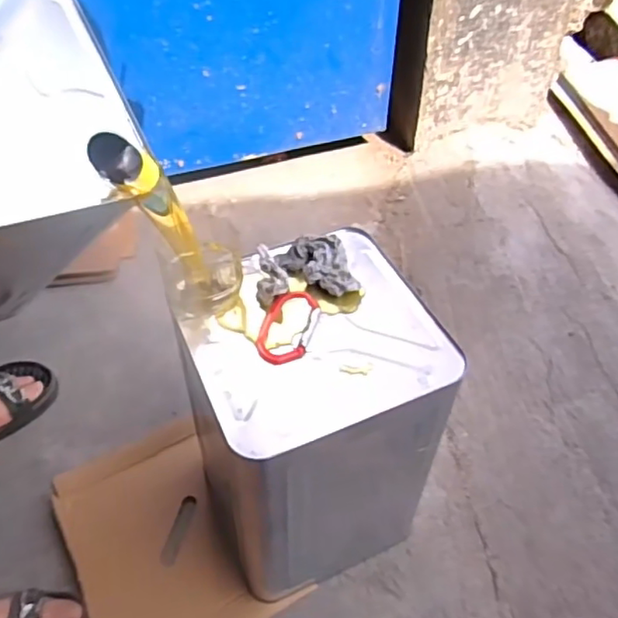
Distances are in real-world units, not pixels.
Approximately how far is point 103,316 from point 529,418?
0.73 m

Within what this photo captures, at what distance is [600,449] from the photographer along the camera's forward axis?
31.80 inches

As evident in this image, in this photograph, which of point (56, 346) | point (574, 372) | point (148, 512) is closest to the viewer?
point (148, 512)

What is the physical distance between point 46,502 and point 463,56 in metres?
1.10

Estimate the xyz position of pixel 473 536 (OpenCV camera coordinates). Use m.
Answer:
(0.222, 0.305, 0.806)

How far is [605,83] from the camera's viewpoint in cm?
154.9

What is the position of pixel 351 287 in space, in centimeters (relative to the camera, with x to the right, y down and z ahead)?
(4.3, -2.2, 60.0)

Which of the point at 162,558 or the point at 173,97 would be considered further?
the point at 173,97

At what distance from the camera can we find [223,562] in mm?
755

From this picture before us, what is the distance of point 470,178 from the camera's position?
1.21 meters

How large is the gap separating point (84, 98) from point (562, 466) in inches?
29.02

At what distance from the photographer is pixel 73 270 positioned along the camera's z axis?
1.07 metres

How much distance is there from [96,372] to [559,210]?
878 millimetres

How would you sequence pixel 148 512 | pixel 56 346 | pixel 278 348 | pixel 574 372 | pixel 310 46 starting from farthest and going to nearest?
pixel 310 46 → pixel 56 346 → pixel 574 372 → pixel 148 512 → pixel 278 348

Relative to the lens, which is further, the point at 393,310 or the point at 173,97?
the point at 173,97

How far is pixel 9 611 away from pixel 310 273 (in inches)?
20.21

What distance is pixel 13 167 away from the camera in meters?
0.45

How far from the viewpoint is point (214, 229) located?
123.5cm

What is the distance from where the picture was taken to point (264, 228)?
1.21 meters

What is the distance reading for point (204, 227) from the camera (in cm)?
124.8

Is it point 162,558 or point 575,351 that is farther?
point 575,351

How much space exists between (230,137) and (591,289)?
2.427ft

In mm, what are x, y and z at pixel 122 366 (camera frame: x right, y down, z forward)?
(-312, 96, 1006)
